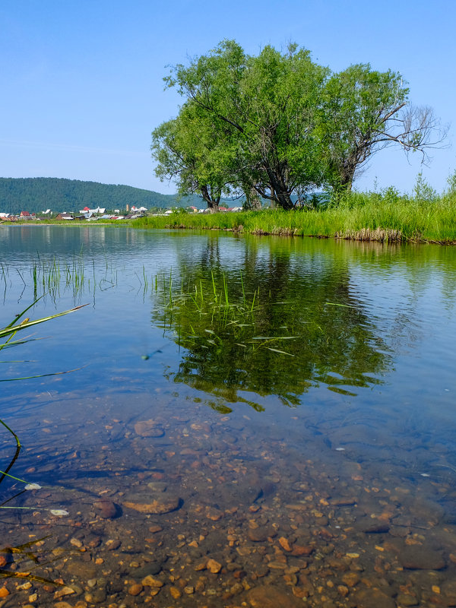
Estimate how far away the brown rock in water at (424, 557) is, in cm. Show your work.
Opposite edges: (398, 557), (444, 559)
Physical span ≈ 25.0 cm
Apparent span = sqrt((444 - 398)^2 + (559 - 557)^2) = 46 px
Focal length ≈ 500 px
Depth = focal length * physical span / apparent span = 500 * 25.0 / 46 = 271.7 cm
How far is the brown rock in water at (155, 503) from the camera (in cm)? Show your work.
Opposite edges: (122, 503), (180, 503)
Physical span ≈ 37.7 cm
Apparent span = 180 - 122 = 58 px
Depth = focal length * physical span / apparent span = 500 * 37.7 / 58 = 325.0 cm
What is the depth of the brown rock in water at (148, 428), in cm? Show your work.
Opposite edges: (134, 428), (162, 429)
Physical span ≈ 24.5 cm
Apparent span = sqrt((162 - 134)^2 + (429 - 428)^2) = 28 px
Depth = focal length * physical span / apparent span = 500 * 24.5 / 28 = 437.5 cm
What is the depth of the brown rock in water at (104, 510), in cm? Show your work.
Opposite edges: (93, 507), (117, 507)
Physical span ≈ 14.9 cm
Apparent span = 117 - 93 = 24 px
Depth = focal length * physical span / apparent span = 500 * 14.9 / 24 = 310.4 cm
